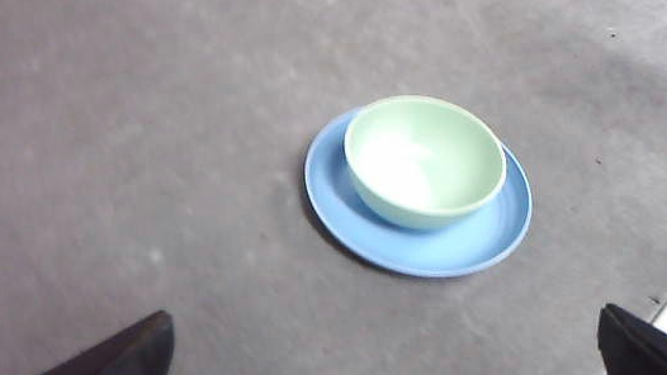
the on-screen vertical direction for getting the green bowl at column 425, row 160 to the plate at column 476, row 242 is down
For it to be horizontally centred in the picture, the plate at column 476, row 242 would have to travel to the left.
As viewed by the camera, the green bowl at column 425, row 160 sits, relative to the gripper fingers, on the right.
